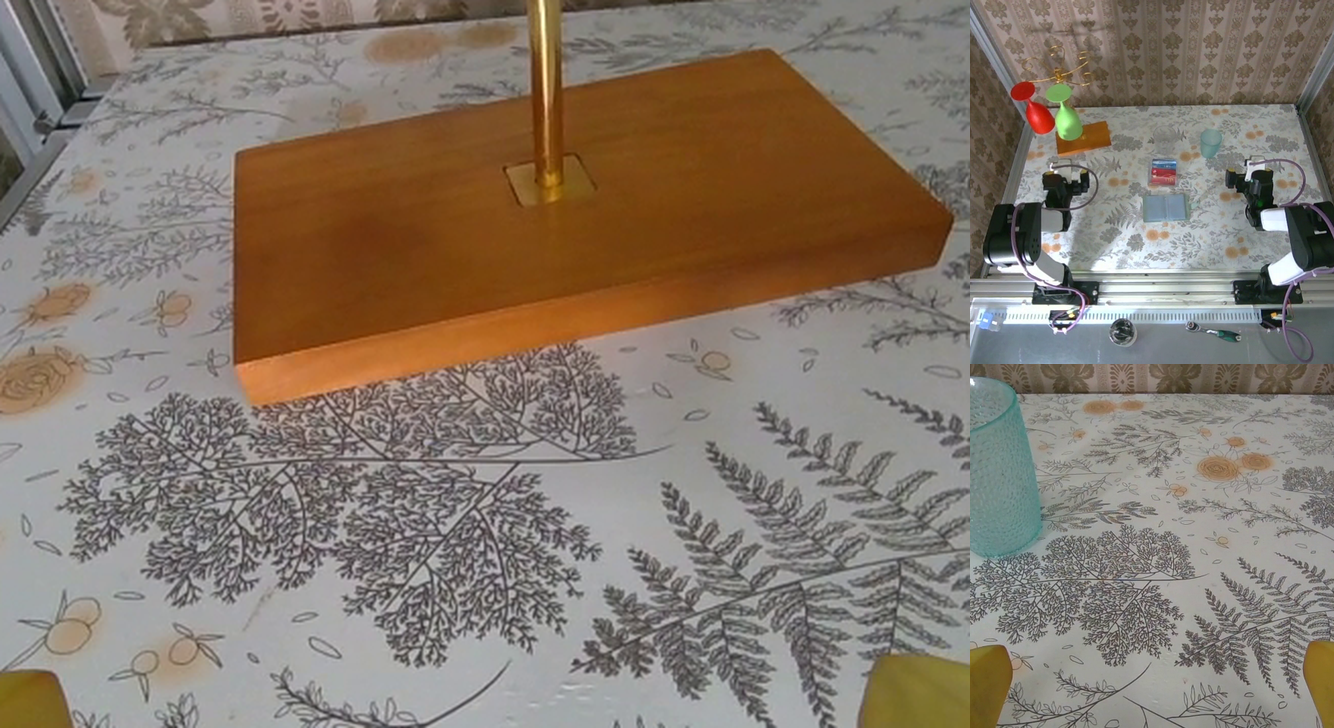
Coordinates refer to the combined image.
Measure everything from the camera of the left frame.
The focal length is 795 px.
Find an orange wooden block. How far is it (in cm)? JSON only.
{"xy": [584, 212], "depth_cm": 24.8}
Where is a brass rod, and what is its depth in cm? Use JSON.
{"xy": [546, 48], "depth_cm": 22.2}
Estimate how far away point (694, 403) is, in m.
0.213
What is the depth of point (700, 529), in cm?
18.7
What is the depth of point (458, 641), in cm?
17.5
